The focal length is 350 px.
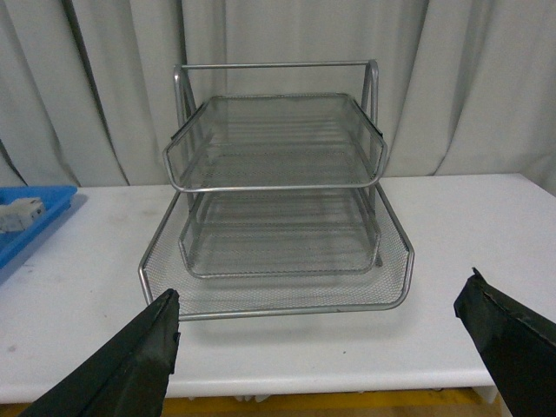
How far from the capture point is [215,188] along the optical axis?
396 millimetres

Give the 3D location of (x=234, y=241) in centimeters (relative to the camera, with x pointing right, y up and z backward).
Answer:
(-7.3, -4.8, -57.5)

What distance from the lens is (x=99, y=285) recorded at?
0.51 metres

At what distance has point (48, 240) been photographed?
608 mm

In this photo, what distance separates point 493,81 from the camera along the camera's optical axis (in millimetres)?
634

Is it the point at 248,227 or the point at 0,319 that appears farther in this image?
the point at 248,227

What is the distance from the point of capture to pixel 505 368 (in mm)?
83

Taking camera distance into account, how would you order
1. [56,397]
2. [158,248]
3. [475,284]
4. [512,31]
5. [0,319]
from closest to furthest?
1. [56,397]
2. [475,284]
3. [158,248]
4. [0,319]
5. [512,31]

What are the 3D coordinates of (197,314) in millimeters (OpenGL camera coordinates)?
(-74, -93, -316)

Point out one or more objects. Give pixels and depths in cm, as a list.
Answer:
- rack (278, 148): 71.7 cm

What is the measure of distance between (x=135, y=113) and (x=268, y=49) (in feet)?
0.93

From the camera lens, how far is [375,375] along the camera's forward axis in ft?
1.20

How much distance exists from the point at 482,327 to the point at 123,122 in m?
0.72

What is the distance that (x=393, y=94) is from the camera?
66.4 centimetres

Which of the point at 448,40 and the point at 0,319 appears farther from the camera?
the point at 448,40

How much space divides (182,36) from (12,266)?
0.48m

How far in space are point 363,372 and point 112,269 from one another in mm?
393

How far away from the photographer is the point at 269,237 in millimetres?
584
